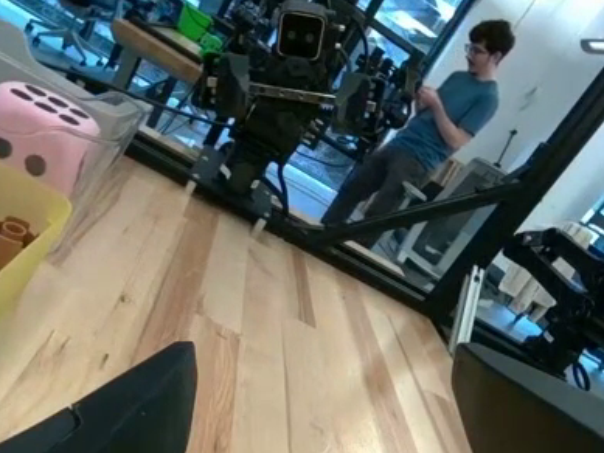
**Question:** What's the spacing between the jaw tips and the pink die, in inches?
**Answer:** 14 inches

